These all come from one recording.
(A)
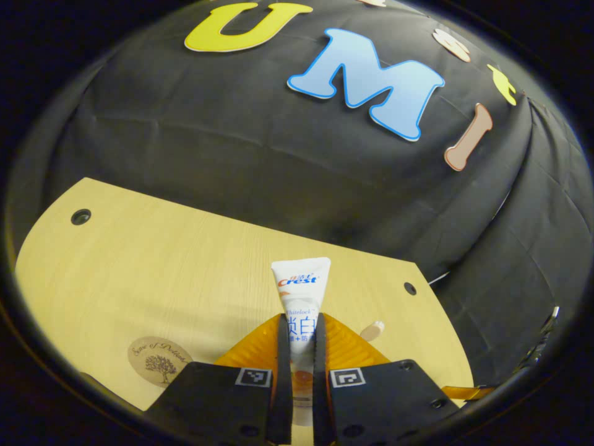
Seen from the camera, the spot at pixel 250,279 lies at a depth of thirty-seven centimetres.
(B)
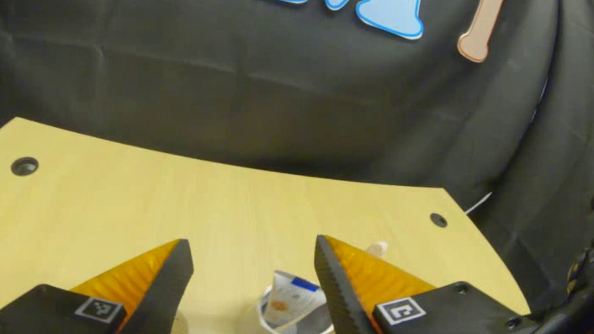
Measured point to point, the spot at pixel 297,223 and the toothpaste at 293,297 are thirty centimetres apart.
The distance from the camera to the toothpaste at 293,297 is twenty-one centimetres.
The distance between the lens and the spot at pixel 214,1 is forty-nine centimetres.
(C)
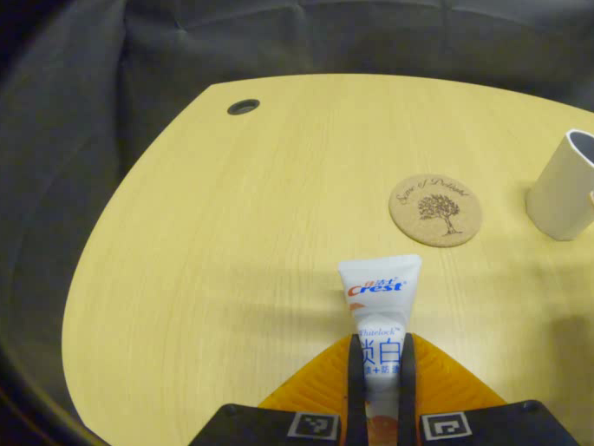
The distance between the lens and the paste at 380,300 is fourteen centimetres.
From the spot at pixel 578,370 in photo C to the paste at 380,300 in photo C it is twenty-two centimetres.
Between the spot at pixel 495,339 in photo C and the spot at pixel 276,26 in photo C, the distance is eighty-nine centimetres.
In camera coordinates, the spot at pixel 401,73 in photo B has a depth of sixty-four centimetres.
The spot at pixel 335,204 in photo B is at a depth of sixty centimetres.
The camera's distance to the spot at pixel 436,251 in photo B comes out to fifty-four centimetres.
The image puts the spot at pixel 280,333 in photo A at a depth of ten centimetres.
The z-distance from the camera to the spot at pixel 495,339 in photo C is sixteen centimetres.
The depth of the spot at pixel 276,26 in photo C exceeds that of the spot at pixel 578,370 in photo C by forty-nine centimetres.
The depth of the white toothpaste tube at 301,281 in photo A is fourteen centimetres.
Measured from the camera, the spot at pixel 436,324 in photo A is forty-two centimetres away.
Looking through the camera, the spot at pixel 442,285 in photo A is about seventy-six centimetres away.
